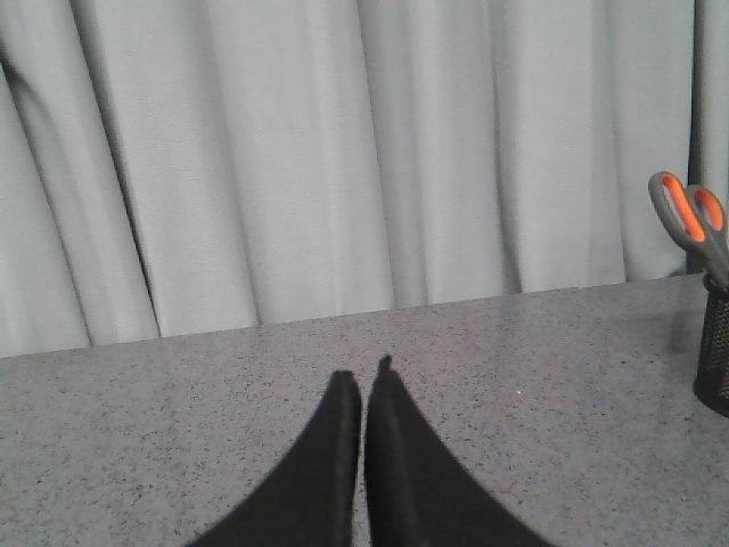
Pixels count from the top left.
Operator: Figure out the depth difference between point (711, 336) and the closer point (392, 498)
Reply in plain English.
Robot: That's about 36.7 cm.
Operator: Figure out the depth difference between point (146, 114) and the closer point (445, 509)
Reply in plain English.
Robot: That's about 47.0 cm.
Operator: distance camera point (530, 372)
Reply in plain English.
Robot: Close to 49.9 cm.
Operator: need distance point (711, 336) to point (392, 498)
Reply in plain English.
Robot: Just about 45.3 cm.
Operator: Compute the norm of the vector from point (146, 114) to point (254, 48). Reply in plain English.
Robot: My estimate is 12.6 cm.
